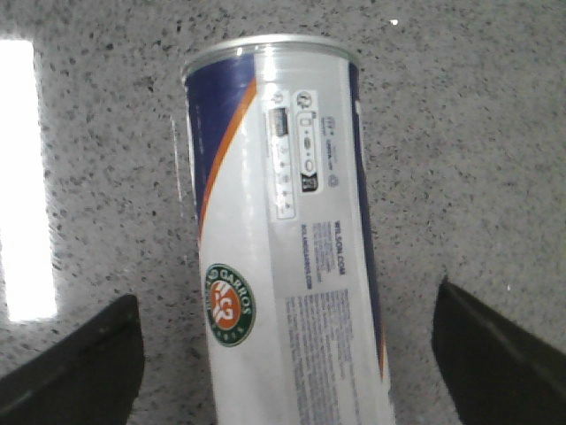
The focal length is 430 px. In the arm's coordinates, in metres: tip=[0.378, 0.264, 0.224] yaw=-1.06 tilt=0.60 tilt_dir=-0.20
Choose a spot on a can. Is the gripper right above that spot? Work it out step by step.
Can: at (297, 354)
Going straight down, the gripper lands at: (250, 305)
Gap right in the picture ≈ 0.016 m
Gap up in the picture ≈ -0.017 m
Picture right, in the arm's axes = (cos(yaw), sin(yaw)) = (cos(-1.06), sin(-1.06)) = (0.489, -0.872)
Picture up, in the arm's axes = (-sin(yaw), cos(yaw)) = (0.872, 0.489)
Move = gap right · picture right + gap up · picture up = 0.016 · (0.489, -0.872) + (-0.017) · (0.872, 0.489) = (-0.007, -0.022) m
Goal = tip + move = (0.378, 0.264) + (-0.007, -0.022) = (0.371, 0.242) m
Length of the move = √((-0.007)² + (-0.022)²) = 0.023 m
Lined up (within 0.02 m)? 0.023 ≥ 0.02, so no
